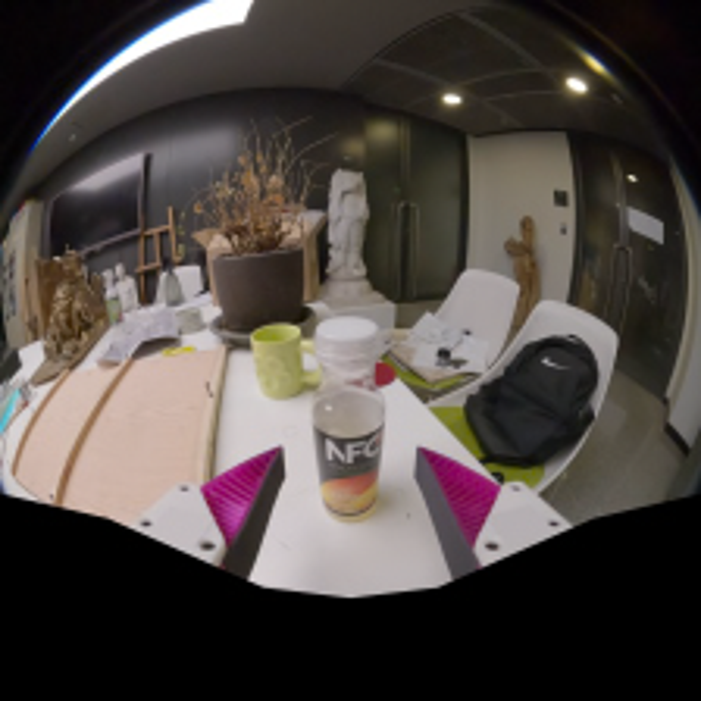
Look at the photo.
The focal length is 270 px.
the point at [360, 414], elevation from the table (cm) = 13.4
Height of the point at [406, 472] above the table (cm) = 0.0
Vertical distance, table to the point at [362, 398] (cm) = 14.3
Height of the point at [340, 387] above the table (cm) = 15.1
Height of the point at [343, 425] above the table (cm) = 12.8
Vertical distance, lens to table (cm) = 25.0
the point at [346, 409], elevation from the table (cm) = 13.7
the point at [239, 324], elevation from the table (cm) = 4.7
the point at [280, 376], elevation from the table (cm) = 4.1
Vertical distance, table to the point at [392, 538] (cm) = 0.0
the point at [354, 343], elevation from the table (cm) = 18.4
